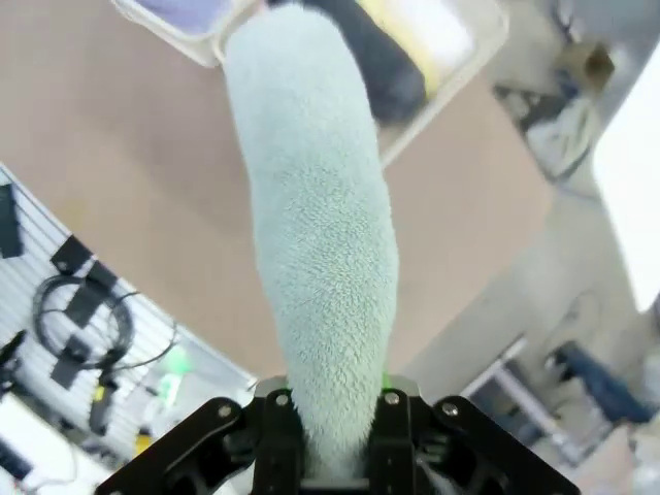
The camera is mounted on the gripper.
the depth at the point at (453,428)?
approx. 8.9 cm
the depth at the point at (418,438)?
approx. 9.6 cm
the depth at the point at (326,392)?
approx. 9.8 cm
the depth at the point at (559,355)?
approx. 200.9 cm
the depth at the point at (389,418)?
approx. 9.3 cm
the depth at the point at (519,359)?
approx. 200.6 cm
